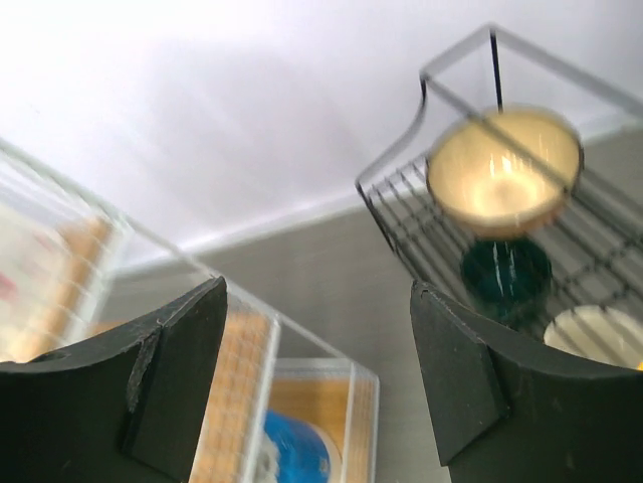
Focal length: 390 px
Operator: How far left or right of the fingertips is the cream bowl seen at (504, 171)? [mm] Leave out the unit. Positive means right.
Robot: +184
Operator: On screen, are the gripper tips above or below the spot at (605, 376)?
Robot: above
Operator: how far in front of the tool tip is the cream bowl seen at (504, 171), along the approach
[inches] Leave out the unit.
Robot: 8.8
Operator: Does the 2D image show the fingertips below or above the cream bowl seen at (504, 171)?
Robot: below
